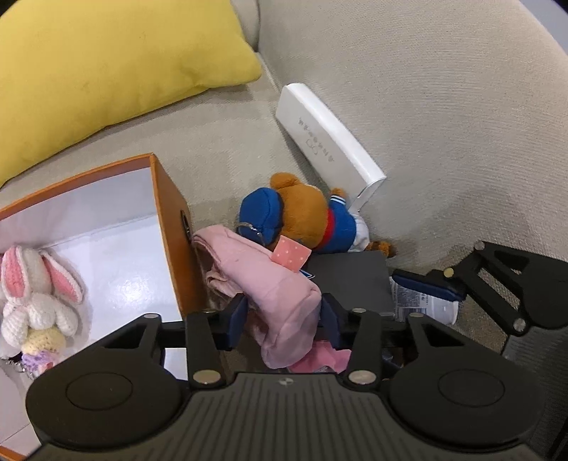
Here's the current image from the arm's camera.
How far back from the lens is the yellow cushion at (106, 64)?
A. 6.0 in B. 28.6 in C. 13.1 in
A
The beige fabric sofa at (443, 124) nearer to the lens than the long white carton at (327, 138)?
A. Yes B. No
A
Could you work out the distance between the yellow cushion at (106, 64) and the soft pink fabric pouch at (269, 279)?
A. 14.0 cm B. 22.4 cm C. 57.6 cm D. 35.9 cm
B
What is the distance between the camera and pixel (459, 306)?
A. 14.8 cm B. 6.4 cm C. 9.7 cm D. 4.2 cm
A
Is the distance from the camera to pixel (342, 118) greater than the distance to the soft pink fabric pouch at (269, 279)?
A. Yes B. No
A
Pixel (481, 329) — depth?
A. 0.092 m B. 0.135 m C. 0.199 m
B
